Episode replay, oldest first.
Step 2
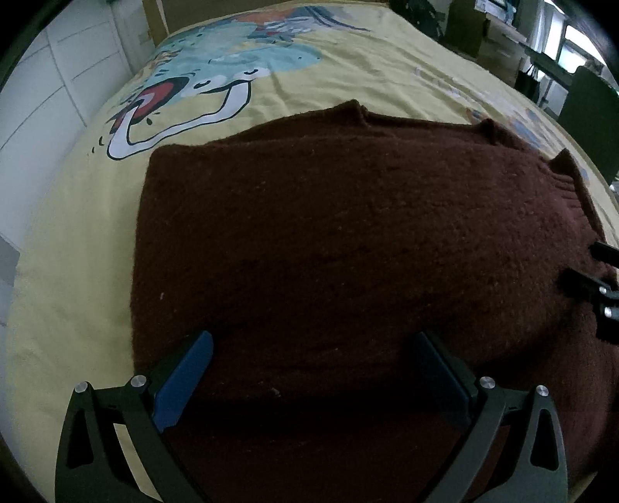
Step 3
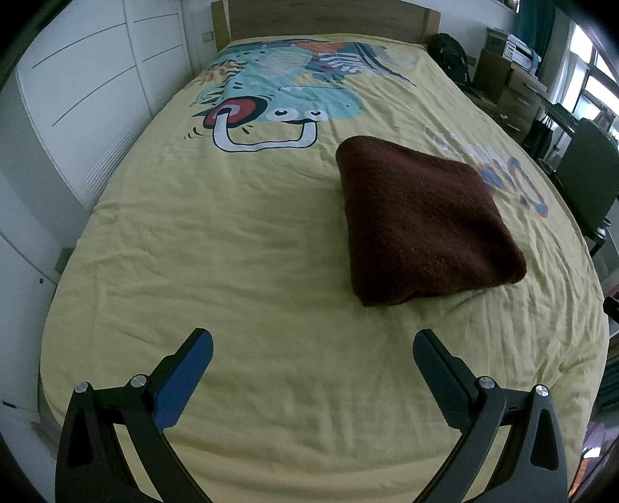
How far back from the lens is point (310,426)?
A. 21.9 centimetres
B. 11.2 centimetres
A. 21.9 centimetres
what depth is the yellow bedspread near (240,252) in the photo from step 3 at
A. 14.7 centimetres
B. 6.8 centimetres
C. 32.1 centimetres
C. 32.1 centimetres
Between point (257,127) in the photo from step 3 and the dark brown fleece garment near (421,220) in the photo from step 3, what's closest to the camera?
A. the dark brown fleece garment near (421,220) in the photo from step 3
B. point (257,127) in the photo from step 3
A. the dark brown fleece garment near (421,220) in the photo from step 3
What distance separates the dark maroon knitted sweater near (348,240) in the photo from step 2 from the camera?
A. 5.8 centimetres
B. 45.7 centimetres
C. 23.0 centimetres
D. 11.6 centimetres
D. 11.6 centimetres
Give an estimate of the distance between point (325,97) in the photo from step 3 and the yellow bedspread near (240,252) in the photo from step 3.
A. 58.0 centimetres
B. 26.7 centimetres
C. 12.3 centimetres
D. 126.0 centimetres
A. 58.0 centimetres
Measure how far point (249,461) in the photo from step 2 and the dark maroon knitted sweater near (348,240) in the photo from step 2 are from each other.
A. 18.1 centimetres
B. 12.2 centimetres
B. 12.2 centimetres
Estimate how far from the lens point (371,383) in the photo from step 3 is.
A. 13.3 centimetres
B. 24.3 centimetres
B. 24.3 centimetres
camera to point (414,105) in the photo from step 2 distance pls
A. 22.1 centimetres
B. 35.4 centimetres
A. 22.1 centimetres
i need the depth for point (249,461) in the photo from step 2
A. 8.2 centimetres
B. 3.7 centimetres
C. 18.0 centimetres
A. 8.2 centimetres
